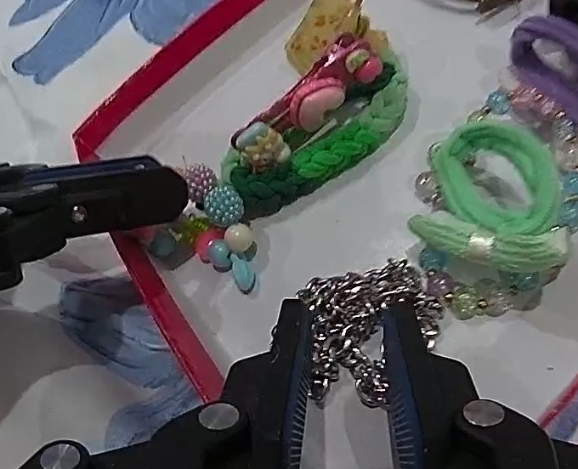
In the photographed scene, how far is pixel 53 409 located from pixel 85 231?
0.056 metres

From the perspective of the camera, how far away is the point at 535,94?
5.82 inches

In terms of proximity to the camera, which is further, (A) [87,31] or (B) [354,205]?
(A) [87,31]

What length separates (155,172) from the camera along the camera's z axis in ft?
0.540

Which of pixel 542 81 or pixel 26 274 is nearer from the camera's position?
pixel 542 81

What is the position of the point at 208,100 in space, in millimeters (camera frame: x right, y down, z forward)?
(-37, -60, 231)

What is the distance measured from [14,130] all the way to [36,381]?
17.9 centimetres

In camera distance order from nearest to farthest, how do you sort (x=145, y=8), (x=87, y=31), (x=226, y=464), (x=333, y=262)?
(x=226, y=464), (x=333, y=262), (x=145, y=8), (x=87, y=31)

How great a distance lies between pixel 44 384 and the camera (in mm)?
152

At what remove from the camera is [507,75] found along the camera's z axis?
0.169 m

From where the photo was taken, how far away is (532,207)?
0.390ft

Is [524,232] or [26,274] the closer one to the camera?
[524,232]

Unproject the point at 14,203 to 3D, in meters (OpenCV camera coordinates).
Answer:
(-0.071, -0.006, 0.123)

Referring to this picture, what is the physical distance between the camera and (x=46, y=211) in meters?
0.129

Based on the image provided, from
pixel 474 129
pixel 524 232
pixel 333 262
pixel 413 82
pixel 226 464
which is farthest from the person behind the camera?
pixel 413 82

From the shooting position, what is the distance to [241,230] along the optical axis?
0.577 feet

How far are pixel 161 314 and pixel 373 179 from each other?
0.082m

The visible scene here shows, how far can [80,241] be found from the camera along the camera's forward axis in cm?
21.6

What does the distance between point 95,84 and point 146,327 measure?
0.472ft

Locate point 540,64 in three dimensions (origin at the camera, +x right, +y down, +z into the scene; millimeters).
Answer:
(82, -55, 151)

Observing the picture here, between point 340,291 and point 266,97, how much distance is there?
10.0 centimetres

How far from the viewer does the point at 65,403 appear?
0.146 meters

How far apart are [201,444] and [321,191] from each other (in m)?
0.117
